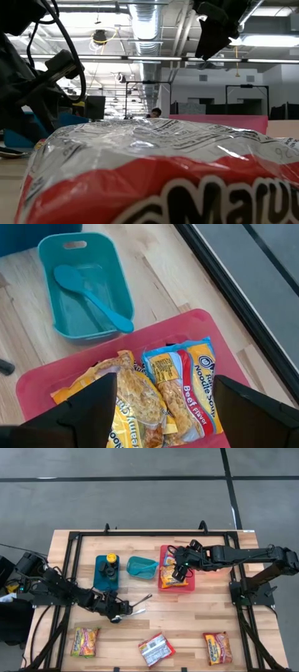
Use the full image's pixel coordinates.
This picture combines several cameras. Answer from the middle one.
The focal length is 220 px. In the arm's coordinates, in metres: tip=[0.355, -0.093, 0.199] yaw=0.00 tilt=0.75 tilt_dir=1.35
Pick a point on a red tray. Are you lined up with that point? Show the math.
Red tray: at (41, 383)
Where the gripper would land if lowered vertically: (125, 410)
Gap right in the picture ≈ -0.102 m
Gap up in the picture ≈ 0.030 m
Picture right, in the arm's axes = (cos(yaw), sin(yaw)) = (cos(0.00), sin(0.00)) = (1.000, 0.000)
Picture up, in the arm's axes = (-sin(yaw), cos(yaw)) = (0.000, 1.000)
Move = gap right · picture right + gap up · picture up = -0.102 · (1.000, 0.000) + 0.030 · (0.000, 1.000) = (-0.102, 0.030) m
Goal = tip + move = (0.355, -0.093) + (-0.102, 0.030) = (0.253, -0.063) m
Distance to move = √((-0.102)² + 0.030²) = 0.106 m
Lined up (within 0.02 m)? 0.106 ≥ 0.02, so no
